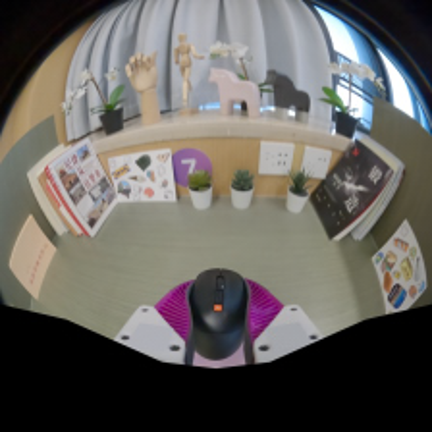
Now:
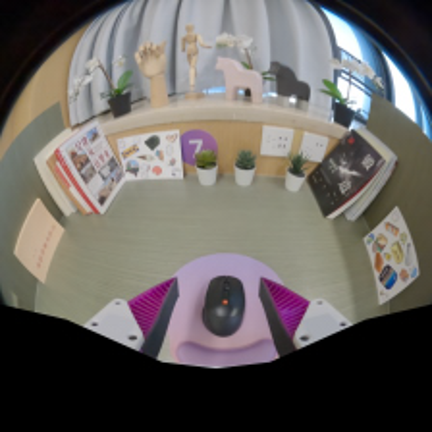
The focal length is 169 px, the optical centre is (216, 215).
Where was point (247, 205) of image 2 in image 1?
[245, 230]
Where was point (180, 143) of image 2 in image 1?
[172, 163]
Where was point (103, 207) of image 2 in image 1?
[93, 230]
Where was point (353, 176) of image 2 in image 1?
[360, 191]
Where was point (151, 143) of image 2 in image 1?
[142, 163]
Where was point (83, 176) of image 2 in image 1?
[72, 196]
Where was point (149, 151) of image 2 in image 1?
[140, 171]
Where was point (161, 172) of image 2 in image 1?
[153, 194]
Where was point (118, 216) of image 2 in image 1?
[108, 241]
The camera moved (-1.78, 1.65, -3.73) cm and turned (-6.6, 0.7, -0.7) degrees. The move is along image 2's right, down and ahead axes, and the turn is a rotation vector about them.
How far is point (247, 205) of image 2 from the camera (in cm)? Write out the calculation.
Same point in image 1: (245, 230)
Lens distortion: small
Corrected for the turn = (245, 230) rotated by (6.6, -0.7, 0.7) degrees = (243, 211)
Parallax in y = 211 − 205 = 6 px, too small to triangulate
Depth ≈ 42.5 cm
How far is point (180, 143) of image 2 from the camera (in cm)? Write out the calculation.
Same point in image 1: (172, 163)
Lens distortion: too large to triangulate
Depth ≈ 43.4 cm
